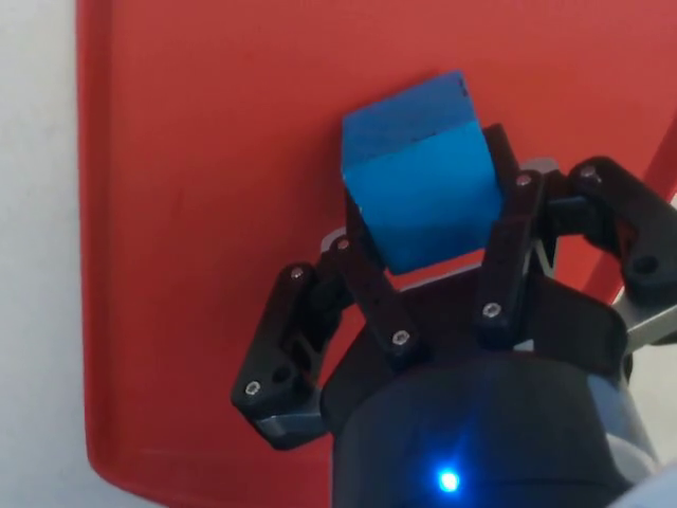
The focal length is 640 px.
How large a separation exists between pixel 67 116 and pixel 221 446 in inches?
8.33

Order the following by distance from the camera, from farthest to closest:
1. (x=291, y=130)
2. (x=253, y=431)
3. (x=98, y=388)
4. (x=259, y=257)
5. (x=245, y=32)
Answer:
(x=253, y=431) > (x=98, y=388) > (x=259, y=257) > (x=291, y=130) > (x=245, y=32)

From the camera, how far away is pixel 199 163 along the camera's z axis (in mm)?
274

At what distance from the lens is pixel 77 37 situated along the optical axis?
22.9 centimetres

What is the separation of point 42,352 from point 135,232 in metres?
0.094

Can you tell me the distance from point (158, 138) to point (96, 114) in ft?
0.083

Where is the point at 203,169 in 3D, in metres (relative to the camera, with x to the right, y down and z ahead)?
(-0.059, -0.041, 0.276)

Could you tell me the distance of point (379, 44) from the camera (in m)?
0.252

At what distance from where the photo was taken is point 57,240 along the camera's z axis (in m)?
0.293

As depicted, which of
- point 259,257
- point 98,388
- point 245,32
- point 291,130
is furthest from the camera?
point 98,388

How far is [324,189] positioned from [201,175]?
54 millimetres

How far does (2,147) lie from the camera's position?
265 millimetres

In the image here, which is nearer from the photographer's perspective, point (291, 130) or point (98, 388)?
point (291, 130)

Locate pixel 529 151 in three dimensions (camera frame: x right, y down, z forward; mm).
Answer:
(83, -50, 286)

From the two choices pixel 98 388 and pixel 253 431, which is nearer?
pixel 98 388

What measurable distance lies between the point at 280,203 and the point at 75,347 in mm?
136

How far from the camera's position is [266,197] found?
0.941 feet

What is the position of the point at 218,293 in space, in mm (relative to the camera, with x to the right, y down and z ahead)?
(-60, 14, 316)

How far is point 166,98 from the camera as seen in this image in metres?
0.257

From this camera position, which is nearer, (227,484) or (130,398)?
(130,398)

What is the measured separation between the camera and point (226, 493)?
38.5cm

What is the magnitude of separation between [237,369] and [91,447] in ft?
0.300

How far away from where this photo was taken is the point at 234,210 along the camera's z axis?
28.9 cm
